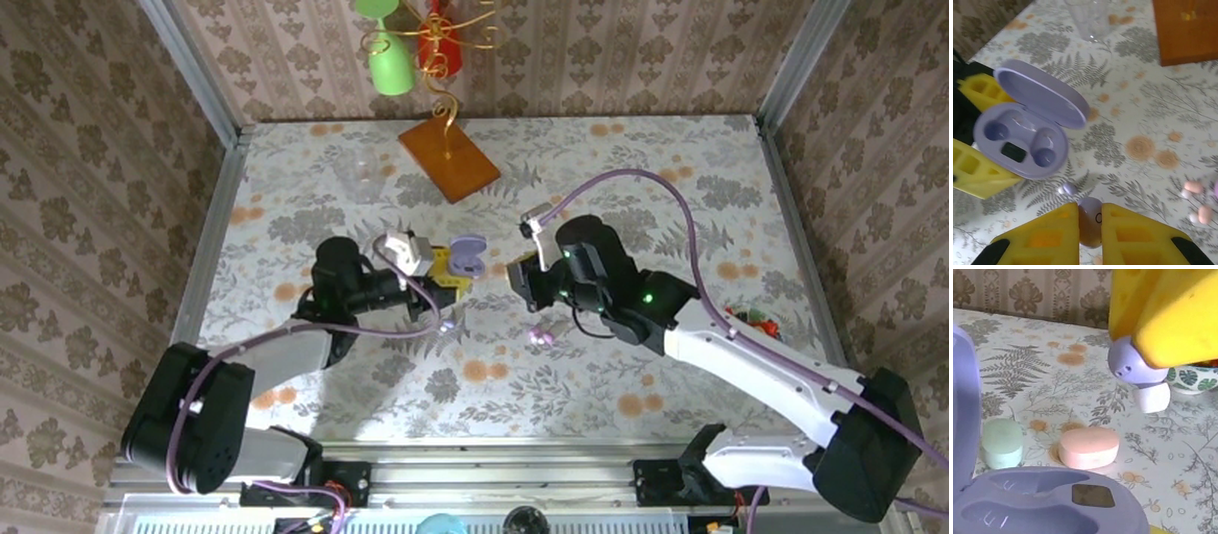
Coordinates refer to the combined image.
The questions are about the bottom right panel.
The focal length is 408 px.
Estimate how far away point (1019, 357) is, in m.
0.60
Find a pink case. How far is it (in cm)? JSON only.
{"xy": [1088, 448], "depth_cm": 38.4}
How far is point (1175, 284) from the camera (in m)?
0.12
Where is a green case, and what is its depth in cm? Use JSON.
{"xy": [1003, 442], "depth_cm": 38.6}
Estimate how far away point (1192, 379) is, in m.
0.48
